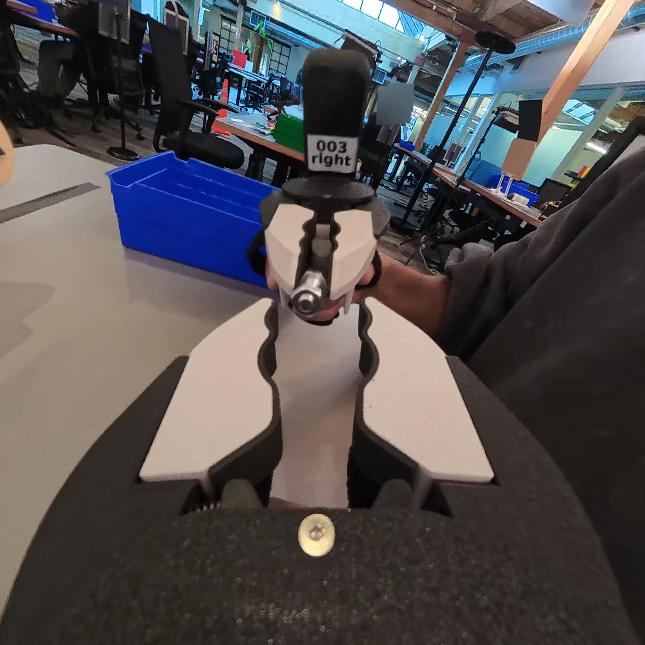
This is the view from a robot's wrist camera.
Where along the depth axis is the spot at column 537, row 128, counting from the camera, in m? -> about 2.028 metres
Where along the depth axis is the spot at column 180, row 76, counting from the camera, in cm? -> about 191.7 centimetres
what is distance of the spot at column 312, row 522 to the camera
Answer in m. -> about 0.051 metres
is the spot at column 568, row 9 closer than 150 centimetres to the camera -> no
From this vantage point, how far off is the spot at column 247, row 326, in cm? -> about 10.5 centimetres
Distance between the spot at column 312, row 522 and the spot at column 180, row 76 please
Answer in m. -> about 2.609 metres
